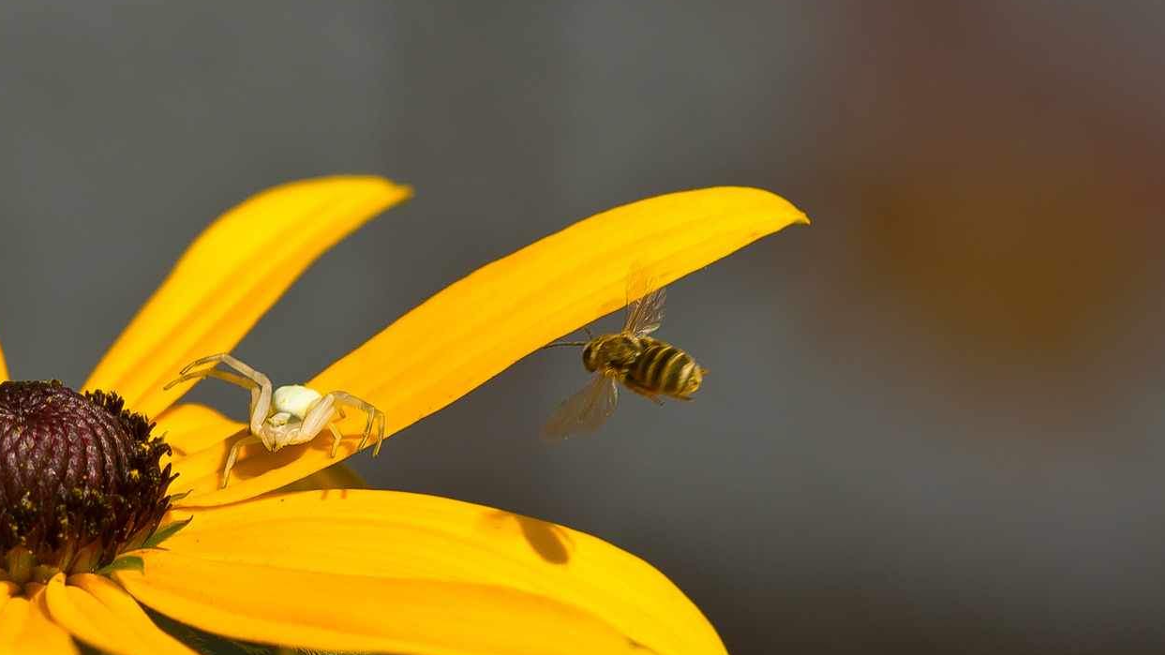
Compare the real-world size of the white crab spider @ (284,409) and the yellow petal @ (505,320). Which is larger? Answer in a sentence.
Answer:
Of the white crab spider @ (284,409) and the yellow petal @ (505,320), the one you would call bigger is the yellow petal.
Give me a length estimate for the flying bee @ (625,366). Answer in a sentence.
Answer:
The estimate for the length of the flying bee @ (625,366) is 1.1 cm.
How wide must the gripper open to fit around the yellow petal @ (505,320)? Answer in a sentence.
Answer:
To grasp the yellow petal @ (505,320), the gripper must open about 0.8 cm.
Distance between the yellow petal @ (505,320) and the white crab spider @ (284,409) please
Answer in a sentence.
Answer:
Measured point to point, the yellow petal @ (505,320) and the white crab spider @ (284,409) are 1.3 cm apart.
